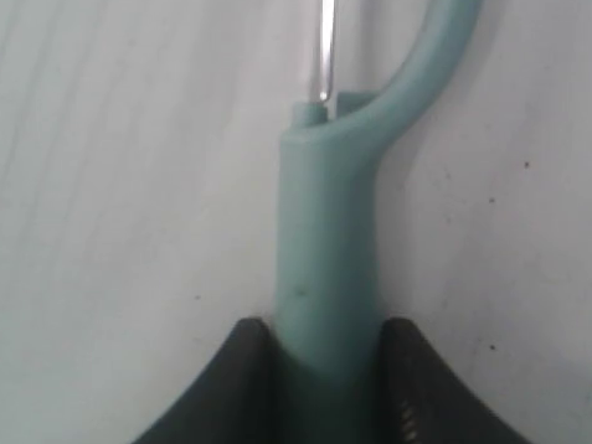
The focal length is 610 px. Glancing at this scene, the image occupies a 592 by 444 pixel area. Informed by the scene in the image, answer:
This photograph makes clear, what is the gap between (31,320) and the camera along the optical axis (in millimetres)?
122

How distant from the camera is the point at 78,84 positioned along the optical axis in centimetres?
11.3

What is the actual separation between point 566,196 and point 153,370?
89mm

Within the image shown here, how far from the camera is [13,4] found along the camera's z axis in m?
0.110

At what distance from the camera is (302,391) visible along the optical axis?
10.9cm

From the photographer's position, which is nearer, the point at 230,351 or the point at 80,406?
the point at 230,351

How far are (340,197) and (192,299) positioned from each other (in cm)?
3.7

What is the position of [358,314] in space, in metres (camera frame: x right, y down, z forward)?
(0.011, 0.017, 0.110)

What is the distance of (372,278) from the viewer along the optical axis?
11.3 centimetres

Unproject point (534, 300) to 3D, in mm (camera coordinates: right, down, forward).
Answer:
(49, 16, 124)

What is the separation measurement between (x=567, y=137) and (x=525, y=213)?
0.055ft

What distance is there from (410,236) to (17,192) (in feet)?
0.245

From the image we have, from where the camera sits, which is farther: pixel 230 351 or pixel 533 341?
pixel 533 341

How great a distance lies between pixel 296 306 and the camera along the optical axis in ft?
0.359

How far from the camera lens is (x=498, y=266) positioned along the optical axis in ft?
0.402

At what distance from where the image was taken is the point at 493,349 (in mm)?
126

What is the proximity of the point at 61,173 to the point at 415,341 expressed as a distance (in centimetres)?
7.1

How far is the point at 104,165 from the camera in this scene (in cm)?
11.6

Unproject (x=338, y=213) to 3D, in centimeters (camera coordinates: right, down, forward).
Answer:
(0.7, -0.1, 10.8)
